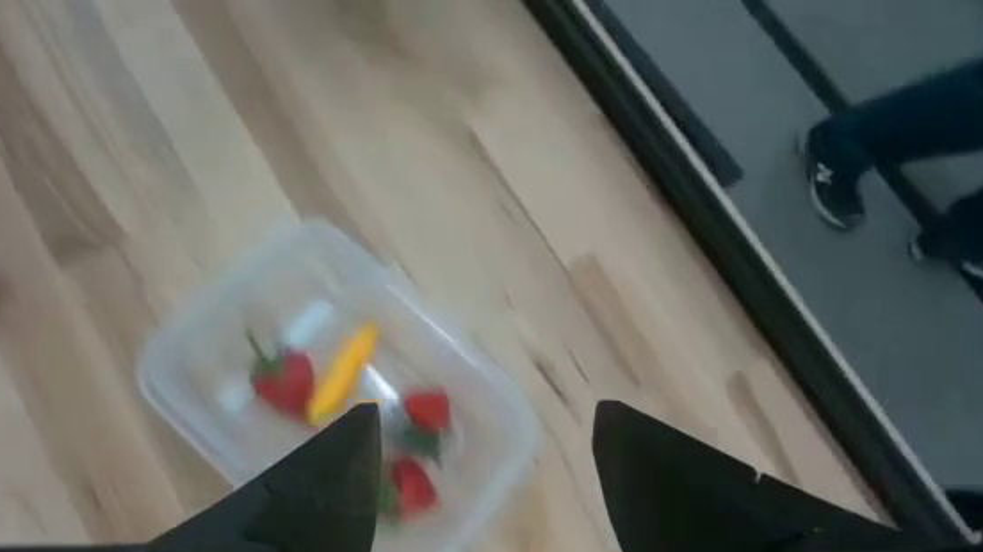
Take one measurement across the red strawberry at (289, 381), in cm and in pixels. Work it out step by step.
Real size ≈ 3.3 cm
Edges: (252, 368), (313, 390)
Size in pixels = √((313 − 252)² + (390 − 368)²) = 65 px
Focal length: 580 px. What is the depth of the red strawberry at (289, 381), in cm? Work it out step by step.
Distance = focal length × real size / size in pixels = 580 × 3.3 / 65 = 29.4 cm
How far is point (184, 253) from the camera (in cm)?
33.3
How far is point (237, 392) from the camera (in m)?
0.318
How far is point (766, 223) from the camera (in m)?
1.539
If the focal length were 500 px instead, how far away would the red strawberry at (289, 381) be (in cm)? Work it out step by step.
Distance = focal length × real size / size in pixels = 500 × 3.3 / 65 = 25.4 cm
